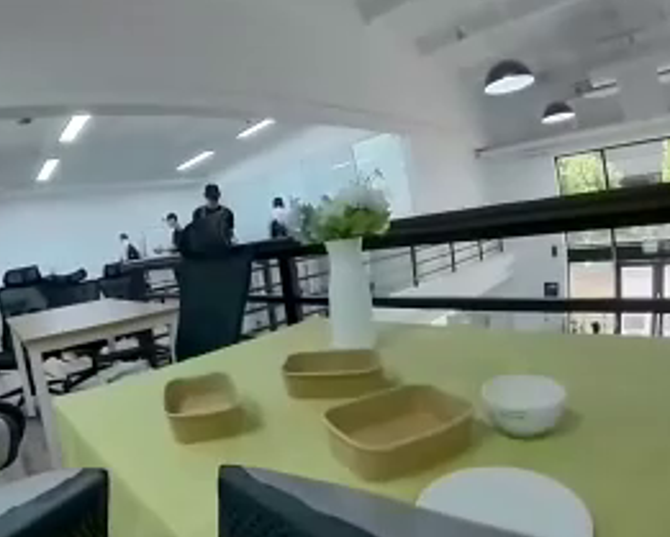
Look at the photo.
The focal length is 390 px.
Depth reading at pixel [463, 32] in m?
about 4.71 m
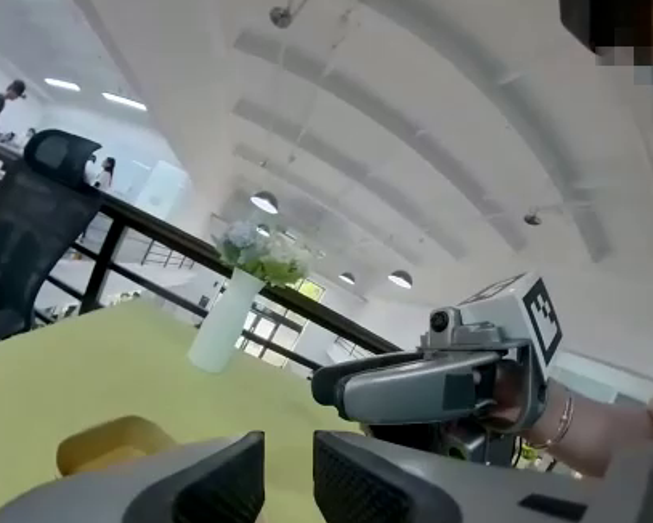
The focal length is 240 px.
Depth reading at pixel [276, 300] in m?
about 0.88 m
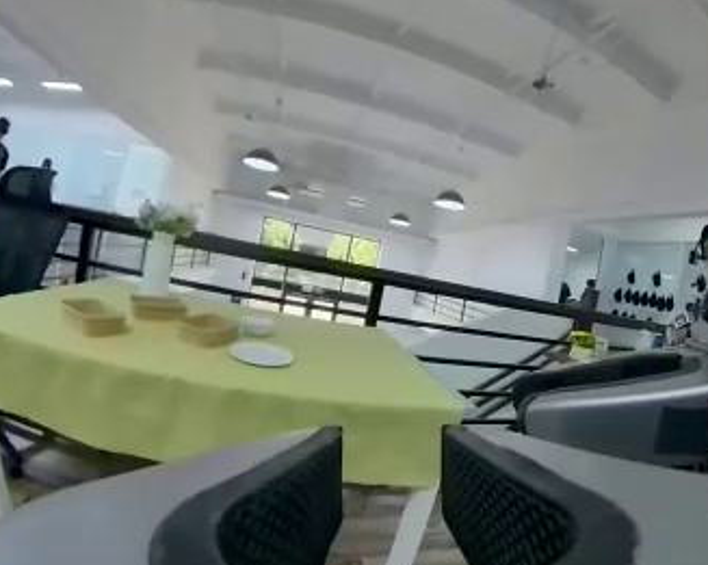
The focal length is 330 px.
Depth reading at pixel [139, 232] in m?
about 1.38 m
